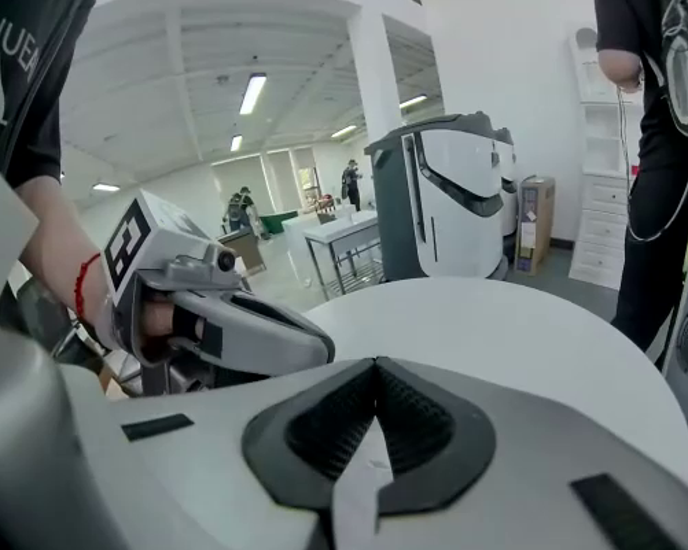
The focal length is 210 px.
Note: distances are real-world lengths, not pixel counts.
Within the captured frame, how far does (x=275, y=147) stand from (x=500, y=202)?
5691mm

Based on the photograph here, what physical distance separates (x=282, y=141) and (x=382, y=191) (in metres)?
5.12

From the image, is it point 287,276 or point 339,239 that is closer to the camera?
point 339,239

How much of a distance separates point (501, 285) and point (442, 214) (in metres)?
0.73

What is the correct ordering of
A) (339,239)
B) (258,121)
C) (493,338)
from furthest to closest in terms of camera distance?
(258,121) → (339,239) → (493,338)

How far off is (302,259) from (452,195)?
2.94 m

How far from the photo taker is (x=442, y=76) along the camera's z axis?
1489 millimetres

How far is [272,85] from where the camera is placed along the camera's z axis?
2.49m

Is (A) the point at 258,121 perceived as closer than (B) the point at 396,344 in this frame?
No

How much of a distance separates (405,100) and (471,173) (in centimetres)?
417.9

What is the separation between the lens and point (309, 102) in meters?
3.32

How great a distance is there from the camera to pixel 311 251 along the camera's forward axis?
191.0cm

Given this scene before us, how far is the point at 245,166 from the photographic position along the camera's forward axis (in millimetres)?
5097

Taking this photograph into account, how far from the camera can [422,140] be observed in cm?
81.2

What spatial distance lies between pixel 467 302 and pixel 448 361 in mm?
112

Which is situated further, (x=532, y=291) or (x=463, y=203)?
(x=463, y=203)

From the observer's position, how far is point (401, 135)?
885 millimetres

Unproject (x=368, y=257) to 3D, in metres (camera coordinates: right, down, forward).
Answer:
(0.283, -0.206, 2.379)

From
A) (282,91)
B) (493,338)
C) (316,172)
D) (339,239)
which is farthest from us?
(316,172)

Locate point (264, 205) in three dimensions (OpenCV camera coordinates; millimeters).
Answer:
(-2306, -1949, 5641)

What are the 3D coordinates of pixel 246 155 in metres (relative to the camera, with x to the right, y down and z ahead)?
(-2.732, -3.147, 4.952)

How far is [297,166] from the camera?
5128 millimetres

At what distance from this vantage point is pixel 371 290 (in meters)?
0.38
